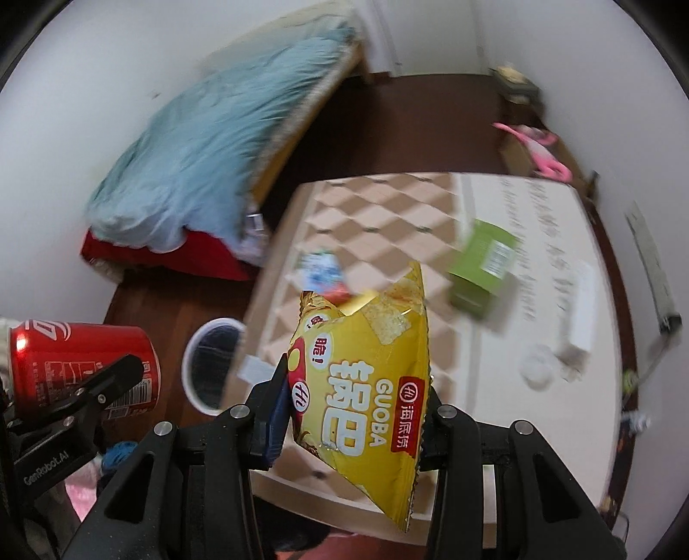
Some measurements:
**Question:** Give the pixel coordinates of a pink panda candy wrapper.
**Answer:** The camera can't see the pink panda candy wrapper from here.

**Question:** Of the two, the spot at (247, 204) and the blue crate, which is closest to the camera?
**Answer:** I can't answer that: there isn't a blue crate in the photo.

**Question:** Give the pixel coordinates of a blue-and-red wrapper.
**Answer:** (321, 272)

**Question:** At which pixel can you see the patterned table, and how far away, in m?
**Answer:** (388, 207), 0.430 metres

**Question:** Guess how far the white bin is from the lens. Use m.
**Answer:** 0.693 metres

